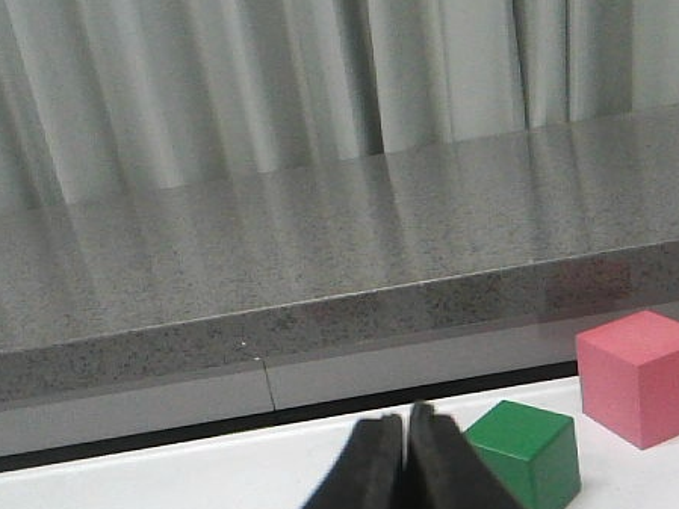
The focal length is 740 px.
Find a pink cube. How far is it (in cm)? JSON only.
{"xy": [646, 364], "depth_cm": 44.7}
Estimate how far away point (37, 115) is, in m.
1.09
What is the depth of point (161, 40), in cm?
106.5
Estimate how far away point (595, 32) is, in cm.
108.0
